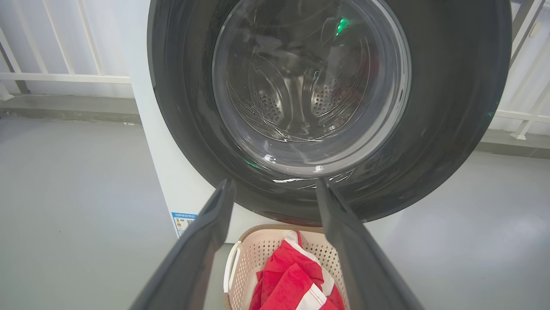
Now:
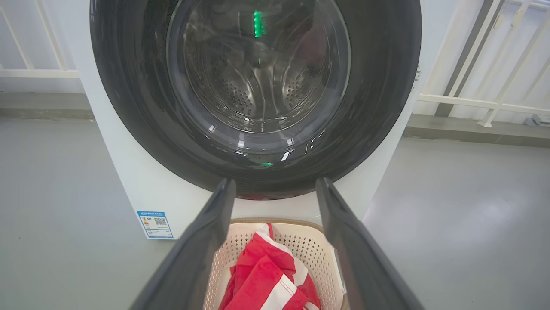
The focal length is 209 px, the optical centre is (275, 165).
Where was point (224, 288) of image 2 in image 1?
[251, 292]
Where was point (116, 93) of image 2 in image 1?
[164, 99]
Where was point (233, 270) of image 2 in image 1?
[259, 275]
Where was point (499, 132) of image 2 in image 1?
[533, 145]
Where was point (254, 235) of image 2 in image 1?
[282, 242]
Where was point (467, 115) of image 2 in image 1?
[499, 126]
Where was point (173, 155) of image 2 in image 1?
[211, 159]
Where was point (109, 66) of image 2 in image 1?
[160, 74]
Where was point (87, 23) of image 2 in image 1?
[141, 33]
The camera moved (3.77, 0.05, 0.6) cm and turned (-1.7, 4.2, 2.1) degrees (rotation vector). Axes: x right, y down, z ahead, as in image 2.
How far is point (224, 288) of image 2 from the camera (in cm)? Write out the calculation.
Match in image 1: (251, 292)
Lens distortion: small
With the camera's turn undone = (251, 292) rotated by (1.7, -4.2, -2.1) degrees = (240, 286)
Disparity in x = 240 - 224 = 16 px
Pixels from centre = 240 - 275 = -35 px
Depth = (focal length * move right - pixels from centre * move ahead) / disparity = (209 * 3.77 - (-35) * 0.6) / 16 = (787.93 - (-21)) / 16 = 808.93 / 16 = 50.6 cm
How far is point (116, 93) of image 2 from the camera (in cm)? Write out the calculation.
Match in image 1: (164, 99)
Lens distortion: too large to triangulate
Depth ≈ 32.9 cm
